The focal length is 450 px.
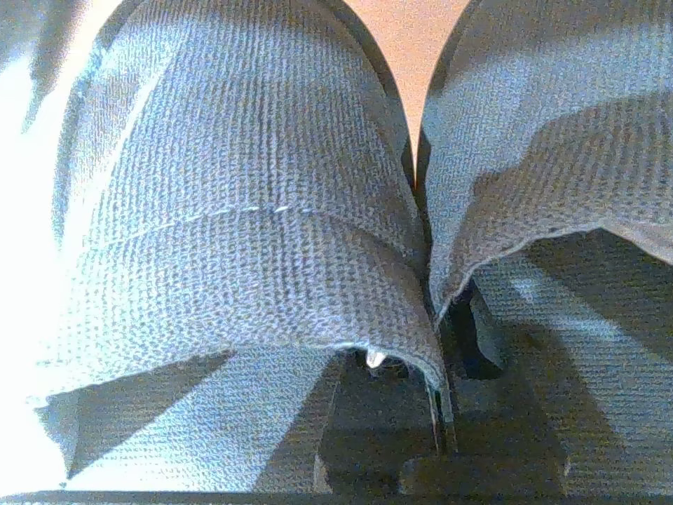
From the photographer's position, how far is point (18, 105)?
0.886 ft

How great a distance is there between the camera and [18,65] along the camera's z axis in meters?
0.27

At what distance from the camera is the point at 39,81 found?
270 millimetres

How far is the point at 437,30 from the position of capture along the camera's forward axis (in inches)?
8.75

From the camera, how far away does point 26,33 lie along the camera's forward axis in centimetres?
26.3

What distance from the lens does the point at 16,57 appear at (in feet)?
0.86
